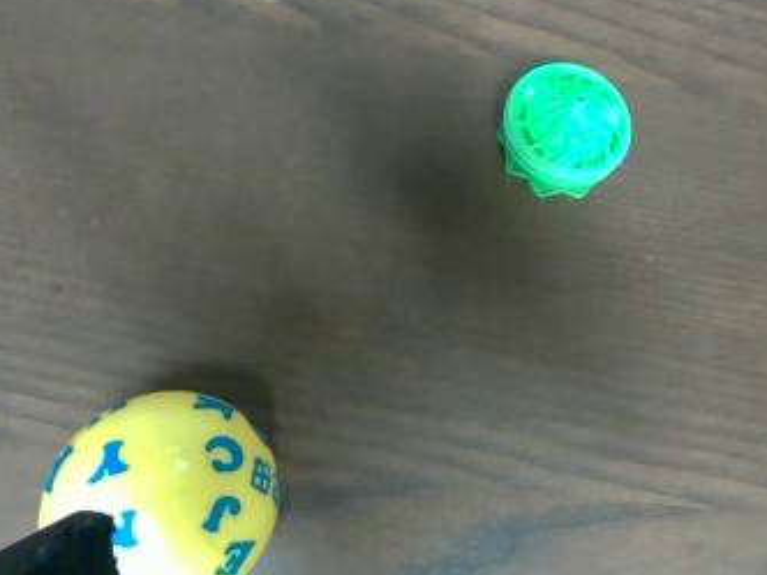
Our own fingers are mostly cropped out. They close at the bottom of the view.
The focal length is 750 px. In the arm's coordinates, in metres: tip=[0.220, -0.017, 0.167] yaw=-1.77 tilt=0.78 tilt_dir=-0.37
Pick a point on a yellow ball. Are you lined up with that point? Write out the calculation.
Yellow ball: pixel (165, 465)
Where the gripper would land if lowered straight down: (373, 537)
Offset right in the image ≈ -0.061 m
Offset up in the image ≈ 0.018 m
Image right, in the arm's axes = (cos(yaw), sin(yaw)) = (cos(-1.77), sin(-1.77)) = (-0.198, -0.980)
Image up, in the arm's axes = (-sin(yaw), cos(yaw)) = (0.980, -0.198)
Move = offset right × image right + offset up × image up = -0.061 × (-0.198, -0.980) + 0.018 × (0.980, -0.198) = (0.030, 0.056) m
New position = tip + move = (0.220, -0.017) + (0.030, 0.056) = (0.250, 0.039) m
Length of the move = √(0.030² + 0.056²) = 0.064 m
Lined up (within 0.02 m)? 0.064 ≥ 0.02, so no
